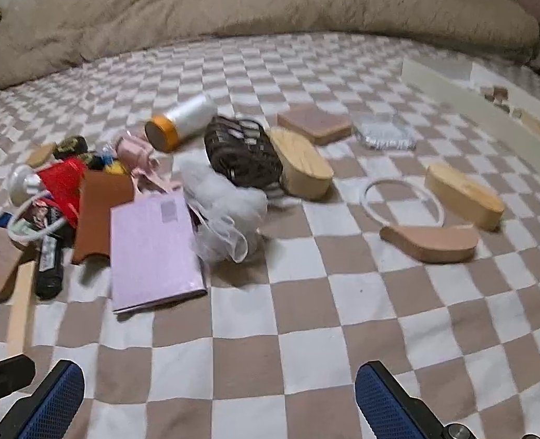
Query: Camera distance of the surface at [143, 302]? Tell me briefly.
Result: Roughly 19.3 cm.
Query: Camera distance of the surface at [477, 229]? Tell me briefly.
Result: Roughly 25.4 cm.
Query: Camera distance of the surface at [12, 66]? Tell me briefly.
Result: Roughly 66.6 cm.
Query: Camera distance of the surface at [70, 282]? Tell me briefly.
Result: Roughly 21.2 cm.
